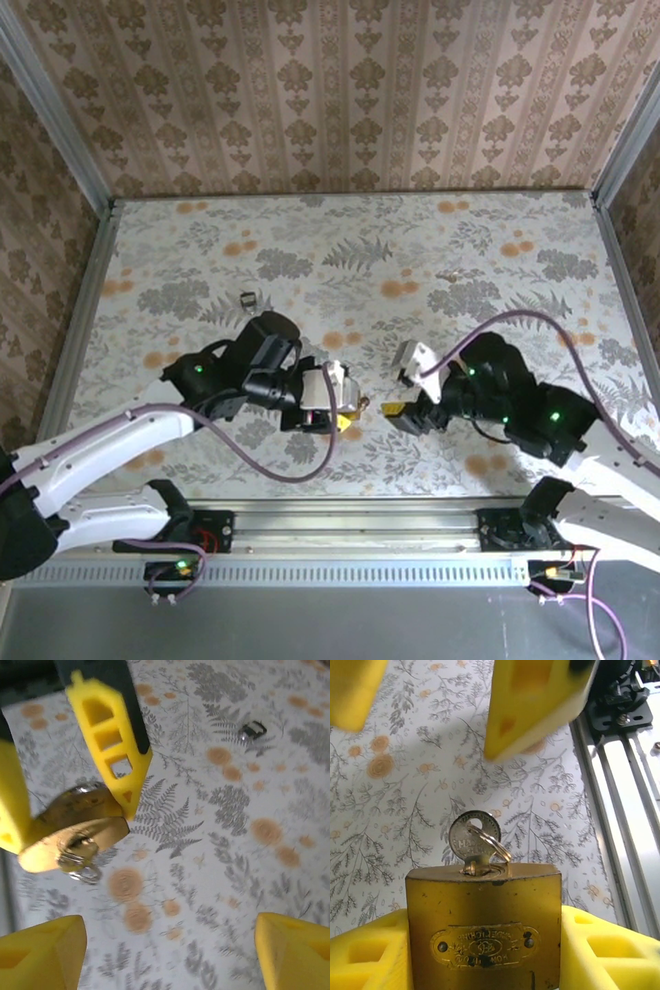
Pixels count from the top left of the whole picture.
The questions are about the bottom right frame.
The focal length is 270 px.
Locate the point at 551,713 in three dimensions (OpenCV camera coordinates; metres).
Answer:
(0.015, -0.031, 0.074)

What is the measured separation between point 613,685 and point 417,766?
0.267m

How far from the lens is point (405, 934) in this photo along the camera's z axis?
0.239 feet

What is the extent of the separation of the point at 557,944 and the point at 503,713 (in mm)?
70

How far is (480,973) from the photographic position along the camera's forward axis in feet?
0.255

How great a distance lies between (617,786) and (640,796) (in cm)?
2.6

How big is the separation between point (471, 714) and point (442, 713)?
0.044m

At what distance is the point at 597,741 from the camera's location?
327 millimetres

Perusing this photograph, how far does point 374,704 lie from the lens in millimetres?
410

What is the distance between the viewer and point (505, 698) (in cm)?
7.5

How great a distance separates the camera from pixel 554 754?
32.8cm

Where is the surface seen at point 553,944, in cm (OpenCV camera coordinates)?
(1.8, 3.6, 8.1)

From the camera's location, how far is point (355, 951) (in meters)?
0.069

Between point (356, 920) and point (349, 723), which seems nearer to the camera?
point (349, 723)

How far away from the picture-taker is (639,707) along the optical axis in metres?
0.328

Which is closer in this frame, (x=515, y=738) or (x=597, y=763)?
(x=515, y=738)

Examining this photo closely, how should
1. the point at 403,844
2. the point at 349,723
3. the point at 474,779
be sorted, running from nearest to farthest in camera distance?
the point at 349,723 → the point at 403,844 → the point at 474,779
